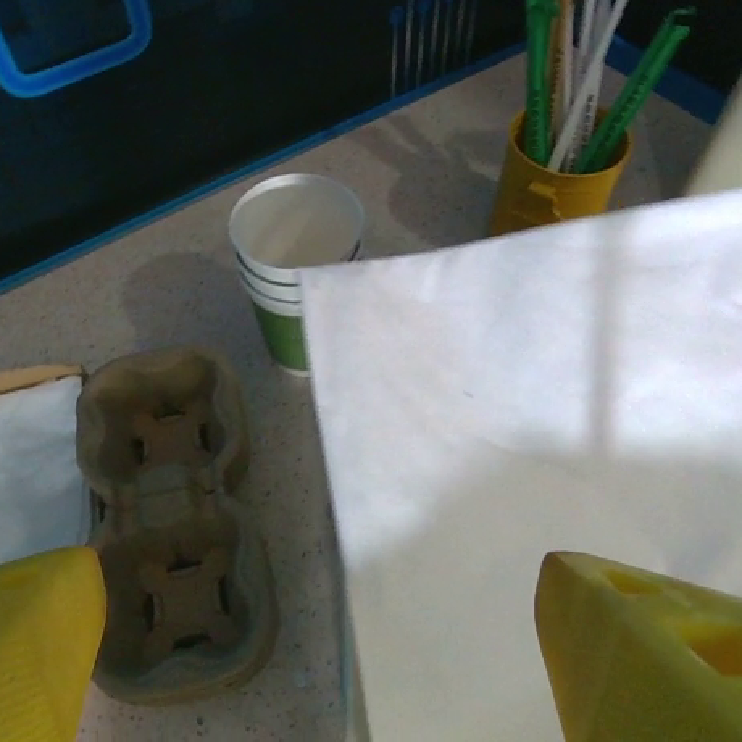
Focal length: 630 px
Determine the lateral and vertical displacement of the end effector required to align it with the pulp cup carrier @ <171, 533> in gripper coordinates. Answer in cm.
8.5 cm left and 18.9 cm down.
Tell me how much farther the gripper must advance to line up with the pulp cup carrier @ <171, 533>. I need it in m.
0.212 m.
